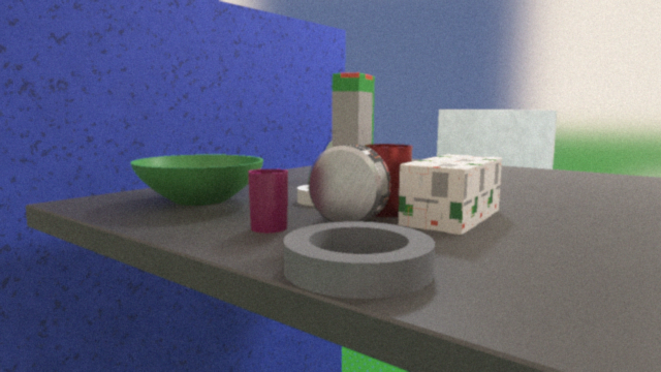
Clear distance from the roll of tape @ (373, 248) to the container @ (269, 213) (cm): 7.4 cm
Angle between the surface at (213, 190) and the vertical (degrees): 48 deg
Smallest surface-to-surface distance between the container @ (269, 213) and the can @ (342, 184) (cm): 2.8 cm
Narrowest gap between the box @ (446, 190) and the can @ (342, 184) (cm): 0.9 cm
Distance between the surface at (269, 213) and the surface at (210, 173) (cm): 12.4 cm
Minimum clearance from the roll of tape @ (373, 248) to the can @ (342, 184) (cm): 6.2 cm
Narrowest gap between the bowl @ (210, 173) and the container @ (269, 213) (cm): 8.0 cm
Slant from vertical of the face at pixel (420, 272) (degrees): 0 deg
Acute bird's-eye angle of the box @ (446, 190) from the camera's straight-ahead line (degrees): 34 deg
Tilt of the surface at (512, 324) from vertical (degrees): 90 deg
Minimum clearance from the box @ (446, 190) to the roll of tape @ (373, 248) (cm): 8.7 cm
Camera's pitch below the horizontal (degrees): 9 deg
